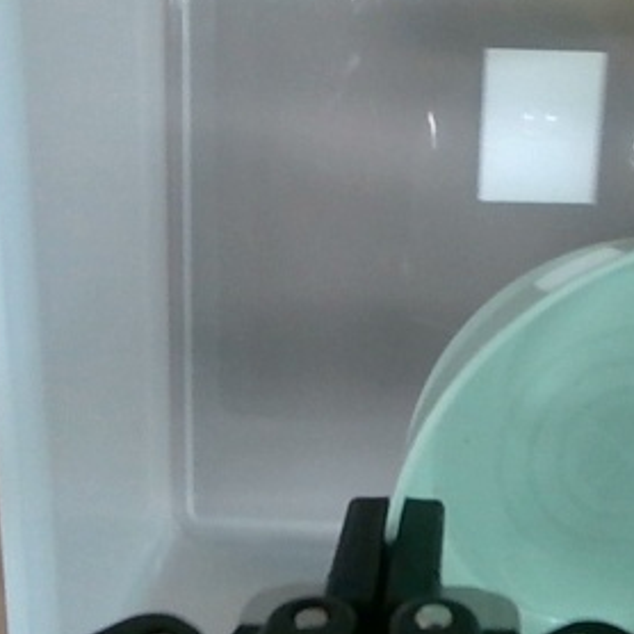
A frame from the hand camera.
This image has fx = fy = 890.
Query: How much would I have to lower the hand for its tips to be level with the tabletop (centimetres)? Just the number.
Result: 12.0
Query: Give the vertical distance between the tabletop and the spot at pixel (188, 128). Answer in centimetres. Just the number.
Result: 0.0
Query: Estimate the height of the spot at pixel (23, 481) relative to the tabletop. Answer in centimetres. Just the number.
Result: 9.2
